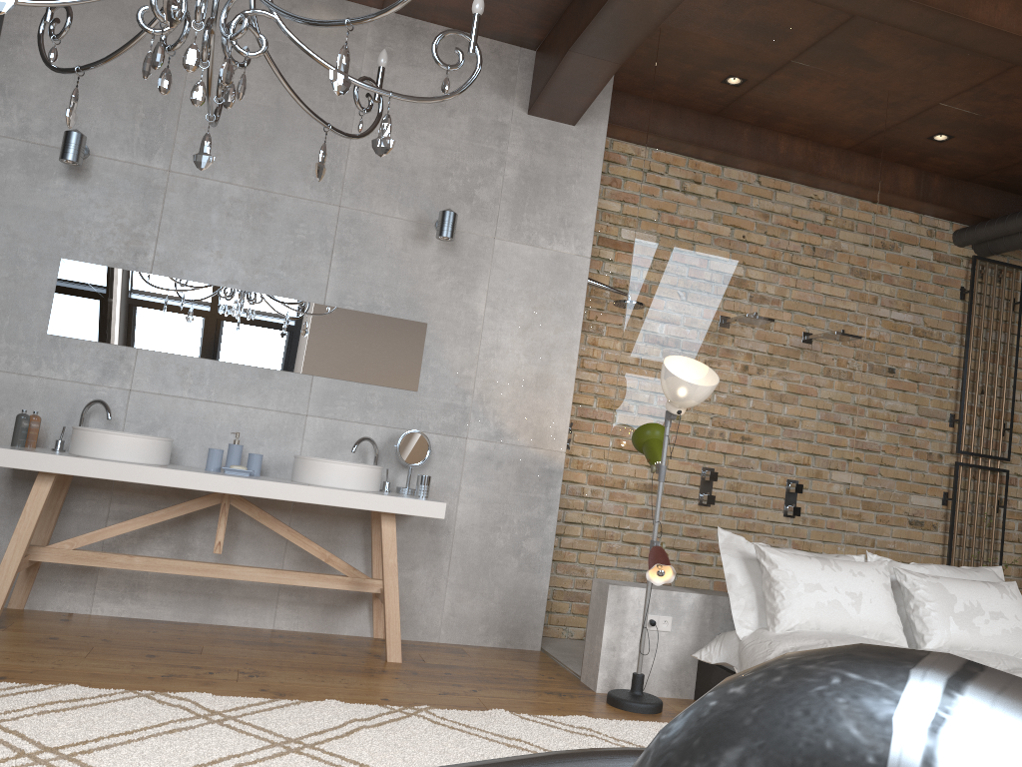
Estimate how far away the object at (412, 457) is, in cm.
464.9
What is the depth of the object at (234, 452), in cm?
436.2
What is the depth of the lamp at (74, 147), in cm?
429.8
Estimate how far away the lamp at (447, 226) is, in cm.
477.7
